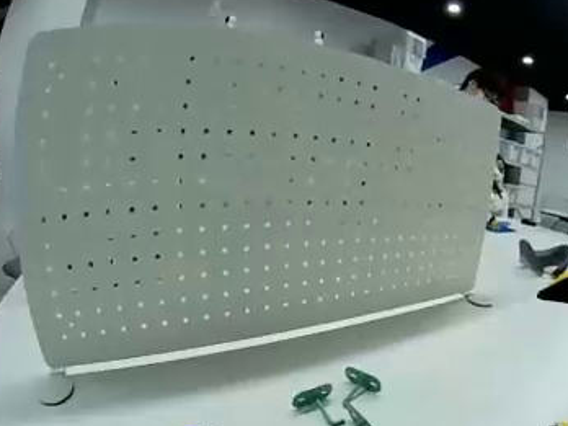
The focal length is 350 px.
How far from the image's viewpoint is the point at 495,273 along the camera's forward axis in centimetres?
72.8

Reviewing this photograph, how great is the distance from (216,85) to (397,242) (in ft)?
1.078

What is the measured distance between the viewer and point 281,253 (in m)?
0.415

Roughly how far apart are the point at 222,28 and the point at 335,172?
222 mm

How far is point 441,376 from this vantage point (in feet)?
1.103

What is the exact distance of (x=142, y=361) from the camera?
0.367 metres

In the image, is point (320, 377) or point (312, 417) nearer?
point (312, 417)

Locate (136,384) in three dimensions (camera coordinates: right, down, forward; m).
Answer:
(-0.175, 0.173, 0.323)

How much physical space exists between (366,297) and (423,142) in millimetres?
244

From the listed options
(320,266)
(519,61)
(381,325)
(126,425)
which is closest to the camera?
(126,425)

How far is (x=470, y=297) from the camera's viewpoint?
57.2cm

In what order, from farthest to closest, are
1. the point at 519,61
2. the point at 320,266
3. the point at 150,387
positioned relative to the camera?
the point at 519,61 → the point at 320,266 → the point at 150,387

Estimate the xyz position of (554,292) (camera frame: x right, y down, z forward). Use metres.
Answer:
(0.216, 0.059, 0.210)

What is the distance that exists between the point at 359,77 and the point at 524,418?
17.43 inches

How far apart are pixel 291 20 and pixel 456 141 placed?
285.7 cm

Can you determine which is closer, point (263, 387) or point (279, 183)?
point (263, 387)

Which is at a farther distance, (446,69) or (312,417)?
(446,69)

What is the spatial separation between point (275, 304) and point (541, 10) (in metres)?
3.861

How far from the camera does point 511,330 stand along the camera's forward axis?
434mm

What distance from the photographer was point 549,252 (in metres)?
0.767

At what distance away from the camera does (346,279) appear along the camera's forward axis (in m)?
0.460

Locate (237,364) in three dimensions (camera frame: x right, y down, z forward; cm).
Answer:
(-6.1, 17.1, 37.2)

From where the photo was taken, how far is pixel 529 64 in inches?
136.69
